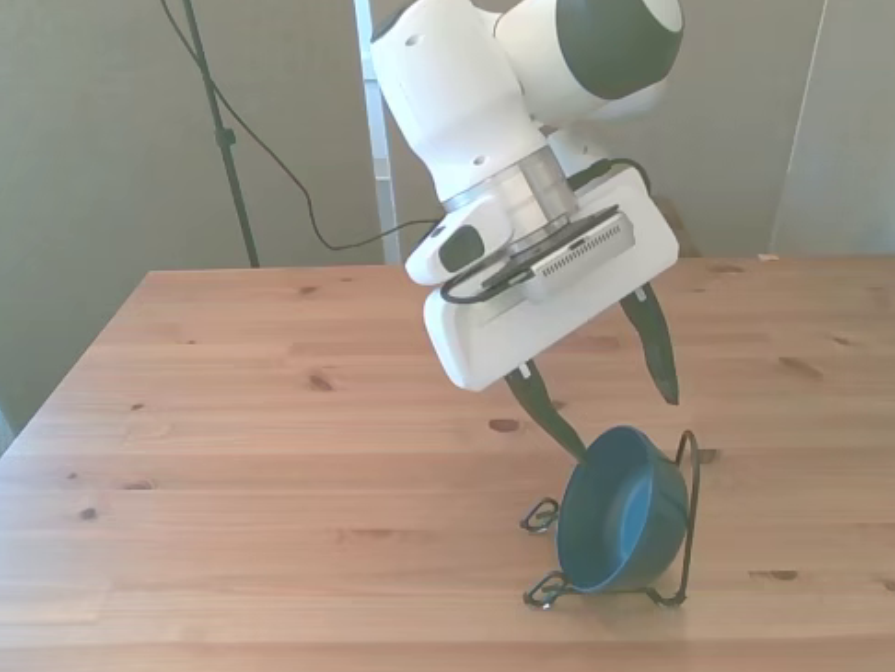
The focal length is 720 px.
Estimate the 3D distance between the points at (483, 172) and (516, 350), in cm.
12.6
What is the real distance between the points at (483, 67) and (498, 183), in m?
0.075
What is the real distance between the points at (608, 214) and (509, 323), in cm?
11.0
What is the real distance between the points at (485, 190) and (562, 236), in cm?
6.6
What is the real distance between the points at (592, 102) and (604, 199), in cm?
6.9
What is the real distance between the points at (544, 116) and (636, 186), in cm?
8.5
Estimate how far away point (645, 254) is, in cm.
53.5
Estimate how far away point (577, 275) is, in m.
0.520
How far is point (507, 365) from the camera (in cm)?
50.8
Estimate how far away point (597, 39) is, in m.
0.463
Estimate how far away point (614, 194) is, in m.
0.526
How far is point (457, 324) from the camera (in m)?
0.492
